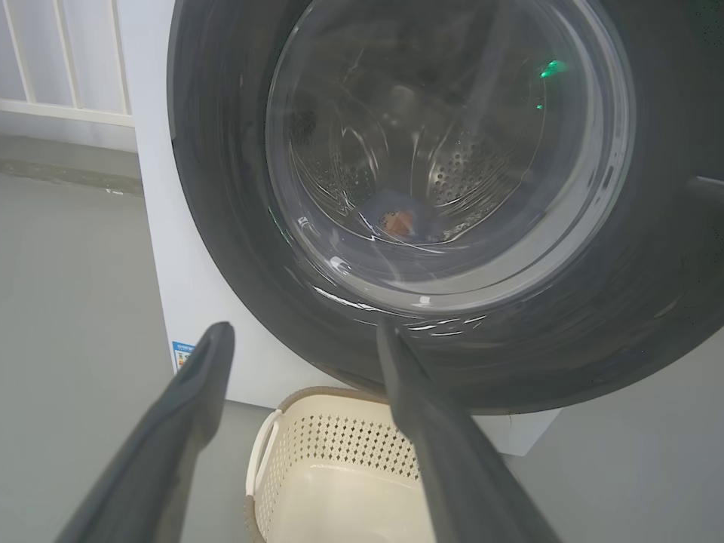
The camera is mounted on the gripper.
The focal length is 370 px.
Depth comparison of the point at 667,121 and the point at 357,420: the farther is the point at 357,420.
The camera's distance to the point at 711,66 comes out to 27.3 centimeters.
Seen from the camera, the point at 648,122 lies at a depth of 31.1 centimeters.
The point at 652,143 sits 31.5 centimeters from the camera.
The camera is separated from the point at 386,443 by 52.2 centimeters.
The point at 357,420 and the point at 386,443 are 5.5 centimeters apart.
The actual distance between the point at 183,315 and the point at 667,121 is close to 52.3 centimeters.
